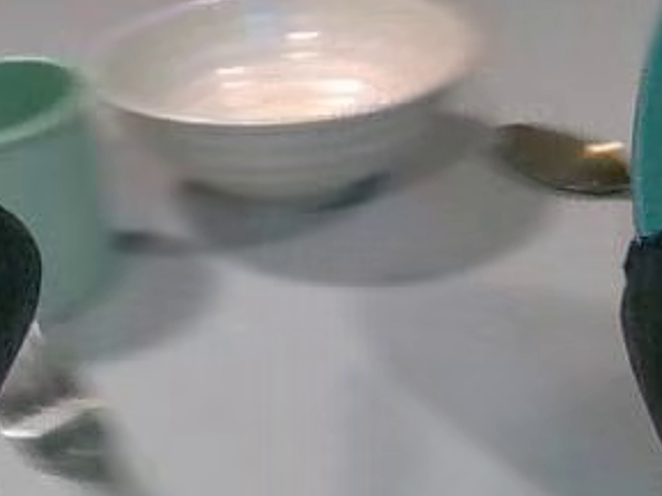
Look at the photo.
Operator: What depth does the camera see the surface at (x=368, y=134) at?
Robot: ~35 centimetres.
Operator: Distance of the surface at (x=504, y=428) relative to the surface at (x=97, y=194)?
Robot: ~17 centimetres.
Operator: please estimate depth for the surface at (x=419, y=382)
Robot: ~31 centimetres.
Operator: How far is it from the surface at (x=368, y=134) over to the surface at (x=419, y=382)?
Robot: ~10 centimetres.
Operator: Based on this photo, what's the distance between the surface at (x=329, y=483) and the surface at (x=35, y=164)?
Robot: ~14 centimetres.
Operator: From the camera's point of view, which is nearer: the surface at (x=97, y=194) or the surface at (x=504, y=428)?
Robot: The surface at (x=504, y=428).
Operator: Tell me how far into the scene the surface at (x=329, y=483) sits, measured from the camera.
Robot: ~27 centimetres.
